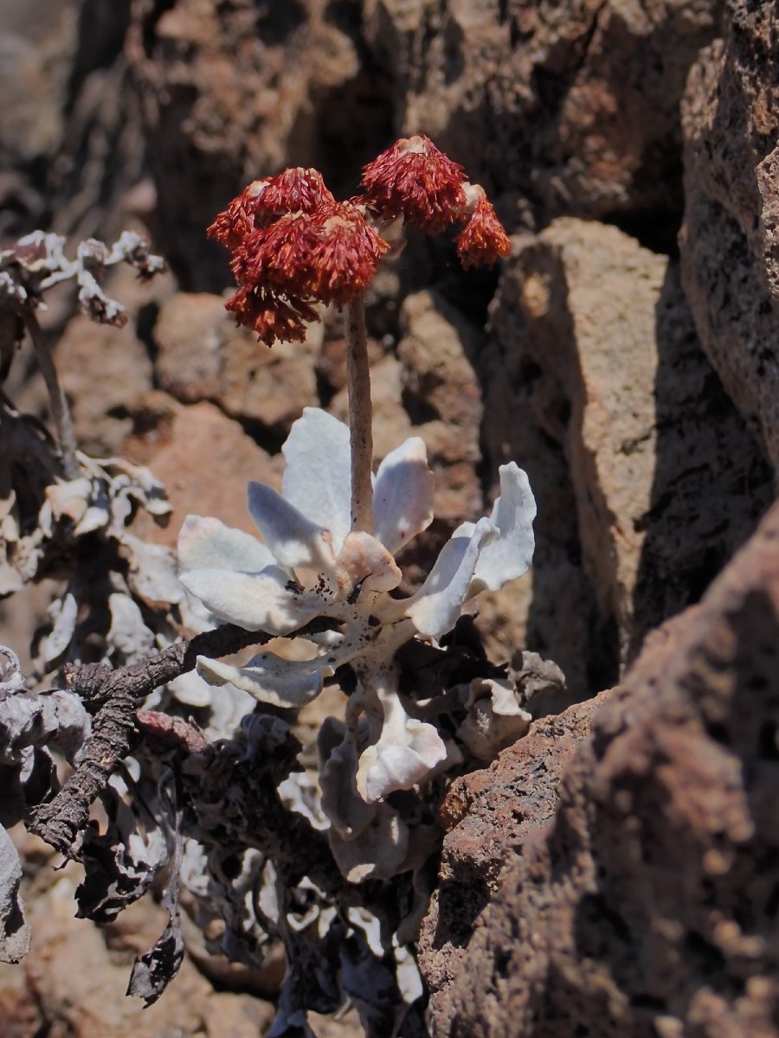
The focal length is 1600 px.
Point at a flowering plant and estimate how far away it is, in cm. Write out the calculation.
Location: (355, 504)
Endpoints: (365, 167), (370, 873)
Apparent span = sqrt((370 - 365)^2 + (873 - 167)^2) = 706 px
Real span: about 14.6 cm
Depth = focal length * real span / apparent span = 1600 * 14.6 / 706 = 33.1 cm
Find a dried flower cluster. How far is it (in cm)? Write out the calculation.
Location: (344, 233)
Endpoints: (234, 273), (481, 188)
Apparent span = sqrt((481 - 234)^2 + (273 - 188)^2) = 261 px
Real span: about 5.1 cm
Depth = focal length * real span / apparent span = 1600 * 5.1 / 261 = 31.3 cm
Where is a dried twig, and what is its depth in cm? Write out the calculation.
Location: (121, 722)
Endpoints: (28, 826), (225, 624)
Apparent span = sqrt((225 - 28)^2 + (826 - 624)^2) = 282 px
Real span: about 5.9 cm
Depth = focal length * real span / apparent span = 1600 * 5.9 / 282 = 33.5 cm
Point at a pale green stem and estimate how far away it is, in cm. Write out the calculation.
Location: (358, 415)
Endpoints: (357, 299), (363, 529)
Apparent span = sqrt((363 - 357)^2 + (529 - 299)^2) = 230 px
Real span: about 4.7 cm
Depth = focal length * real span / apparent span = 1600 * 4.7 / 230 = 32.7 cm
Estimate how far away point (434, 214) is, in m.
0.316
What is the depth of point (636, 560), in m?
0.375
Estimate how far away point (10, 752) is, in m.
0.314
